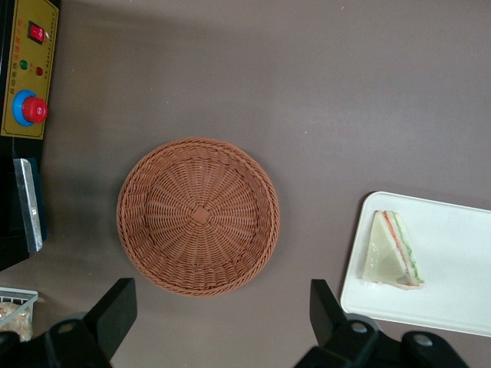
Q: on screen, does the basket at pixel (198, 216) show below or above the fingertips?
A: The basket at pixel (198, 216) appears above the fingertips in the image.
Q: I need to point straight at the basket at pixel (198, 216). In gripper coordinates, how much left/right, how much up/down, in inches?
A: It's 3.1 inches to the left and 2.8 inches down.
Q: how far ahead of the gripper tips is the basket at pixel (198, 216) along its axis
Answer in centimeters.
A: Approximately 40.2 centimeters.
